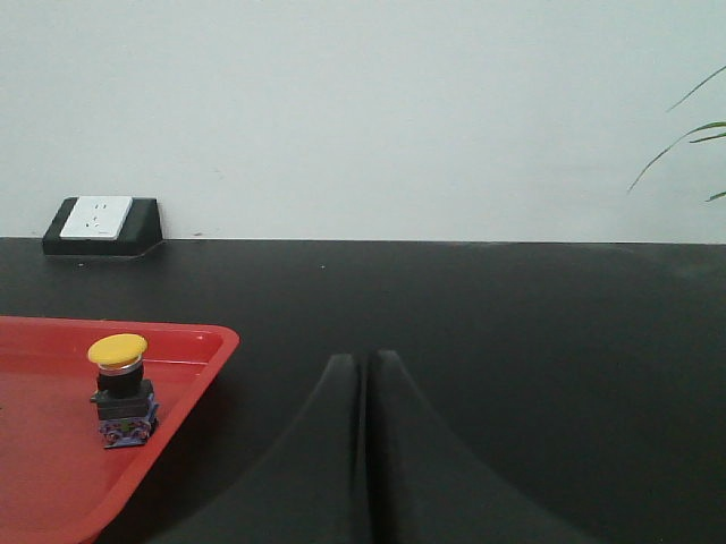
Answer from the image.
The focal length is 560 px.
<question>So how far away from us is the spot at pixel 72,150 in this picture (cm)? Use a full sentence.</question>
<answer>The depth of the spot at pixel 72,150 is 89.1 cm.</answer>
<question>Camera-to-spot at pixel 642,340 range (cm)? Use a full sentence.</question>
<answer>The distance between the lens and the spot at pixel 642,340 is 56.2 cm.</answer>
<question>distance between the spot at pixel 642,340 and the spot at pixel 314,494 (cm)? Use a full sentence.</question>
<answer>Going straight from the spot at pixel 642,340 to the spot at pixel 314,494 covers 57.2 cm.</answer>
<question>3 cm: is the spot at pixel 314,494 farther than that from the camera?</question>
<answer>Yes.</answer>
